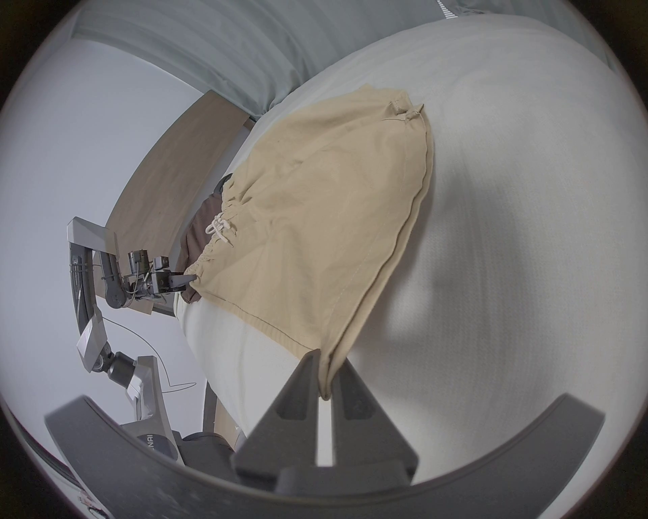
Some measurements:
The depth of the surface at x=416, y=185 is 11.8cm.
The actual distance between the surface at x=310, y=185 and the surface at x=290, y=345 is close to 17.1cm.
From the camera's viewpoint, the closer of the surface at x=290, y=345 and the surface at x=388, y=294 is the surface at x=388, y=294.
